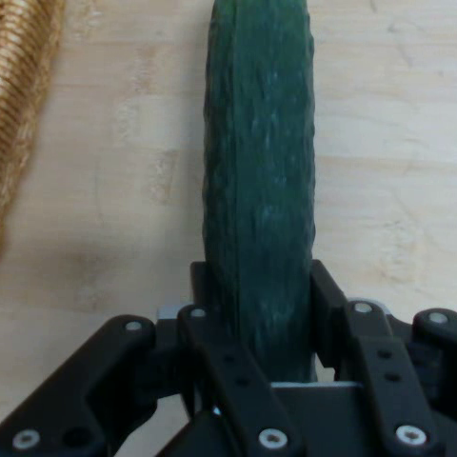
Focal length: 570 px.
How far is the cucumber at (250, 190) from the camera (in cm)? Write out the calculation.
Real span ≈ 3.4 cm
Endpoints: (203, 190), (313, 190)
Span in the image = 313 - 203 = 110 px
Depth = focal length × real span / span in the image = 570 × 3.4 / 110 = 17.6 cm
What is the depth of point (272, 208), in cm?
16.8
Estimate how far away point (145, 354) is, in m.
0.141
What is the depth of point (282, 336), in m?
0.164
